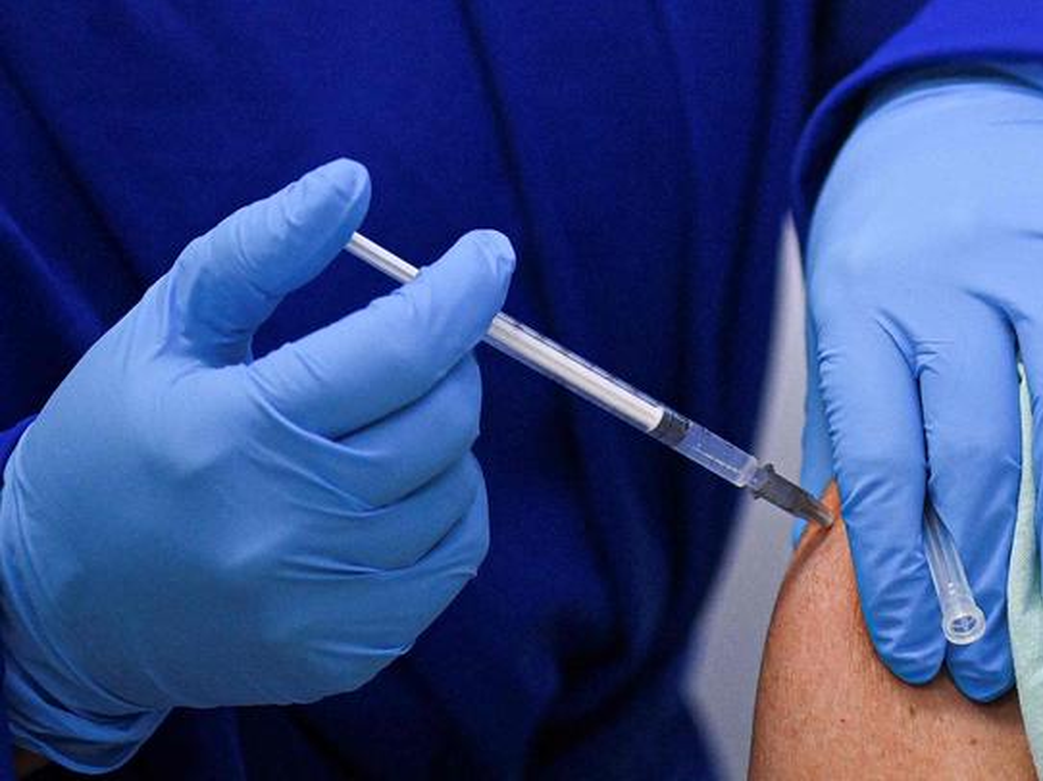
(1) i need the depth for the blue latex glove at (955, 326)
Solution: 52.7 cm.
(2) Guess how far the surface at (1001, 297) is from the lens.
Solution: 52.5 cm.
(3) Quick one: depth of the surface at (451, 12)?
Solution: 55.2 cm.
(4) How far does the surface at (936, 247) lie from the point of view of this shot?
Solution: 53.9 cm.
